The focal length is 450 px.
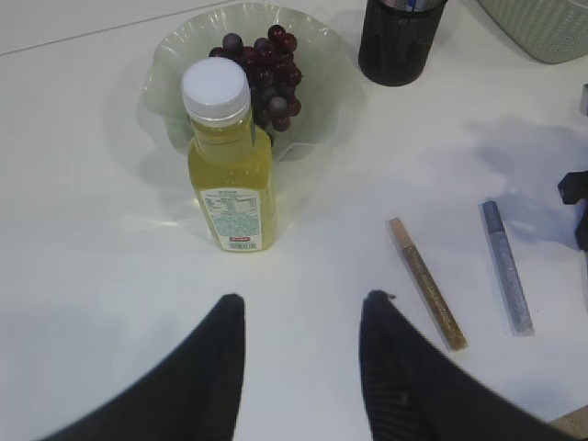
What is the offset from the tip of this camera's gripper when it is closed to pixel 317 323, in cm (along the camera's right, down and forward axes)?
(1.8, 7.4, 28.2)

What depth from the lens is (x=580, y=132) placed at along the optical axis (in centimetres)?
50.2

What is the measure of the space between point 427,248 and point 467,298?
0.056 metres

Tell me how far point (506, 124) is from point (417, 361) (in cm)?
48.9

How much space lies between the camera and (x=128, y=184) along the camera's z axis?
47.0cm

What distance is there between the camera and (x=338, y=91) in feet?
1.559

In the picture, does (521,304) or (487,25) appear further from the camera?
(487,25)

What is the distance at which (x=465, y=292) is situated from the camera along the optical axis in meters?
0.416

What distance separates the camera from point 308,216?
45.3cm

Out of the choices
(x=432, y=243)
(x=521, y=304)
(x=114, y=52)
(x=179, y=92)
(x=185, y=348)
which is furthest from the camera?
(x=114, y=52)

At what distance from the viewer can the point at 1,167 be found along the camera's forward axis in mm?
480

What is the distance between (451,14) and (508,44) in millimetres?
83

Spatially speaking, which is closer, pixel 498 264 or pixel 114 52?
pixel 498 264

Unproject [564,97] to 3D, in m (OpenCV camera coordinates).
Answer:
(0.311, -0.124, 0.525)

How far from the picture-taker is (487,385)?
14.96 inches

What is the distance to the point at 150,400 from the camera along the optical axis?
7.1cm

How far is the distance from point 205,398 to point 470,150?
473mm

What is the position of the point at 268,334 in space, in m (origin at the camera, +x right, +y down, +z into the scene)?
(-0.023, 0.114, 0.398)

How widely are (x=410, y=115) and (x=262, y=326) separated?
28.7 centimetres

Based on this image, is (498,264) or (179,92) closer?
(498,264)

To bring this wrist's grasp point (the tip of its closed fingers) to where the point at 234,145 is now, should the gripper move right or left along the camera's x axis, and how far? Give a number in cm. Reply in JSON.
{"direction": "left", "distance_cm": 4.2}

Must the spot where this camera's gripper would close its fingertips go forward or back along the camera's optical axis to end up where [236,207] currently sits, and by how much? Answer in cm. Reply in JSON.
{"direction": "forward", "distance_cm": 22.4}

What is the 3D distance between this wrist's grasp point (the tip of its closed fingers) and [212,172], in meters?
0.211

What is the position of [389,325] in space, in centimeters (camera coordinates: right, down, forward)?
(2.1, 2.6, 9.8)

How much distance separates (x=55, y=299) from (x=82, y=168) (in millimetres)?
141

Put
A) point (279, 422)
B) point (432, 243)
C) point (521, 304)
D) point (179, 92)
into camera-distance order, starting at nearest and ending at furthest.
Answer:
point (279, 422), point (521, 304), point (432, 243), point (179, 92)

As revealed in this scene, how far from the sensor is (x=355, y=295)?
414mm
